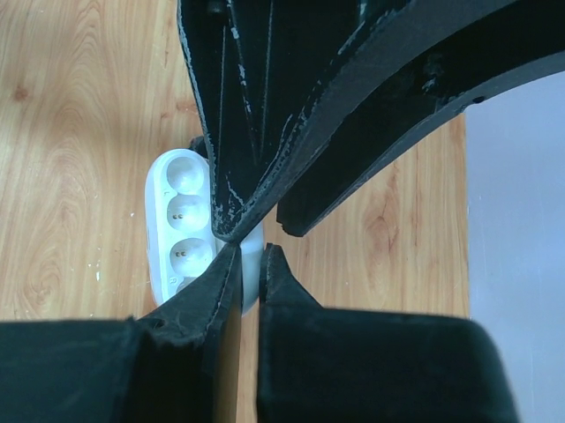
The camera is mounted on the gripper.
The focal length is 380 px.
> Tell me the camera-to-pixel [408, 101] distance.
0.114 metres
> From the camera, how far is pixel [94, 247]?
0.373 metres
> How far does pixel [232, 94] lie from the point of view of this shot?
0.111 metres
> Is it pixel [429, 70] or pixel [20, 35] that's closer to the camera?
pixel [429, 70]
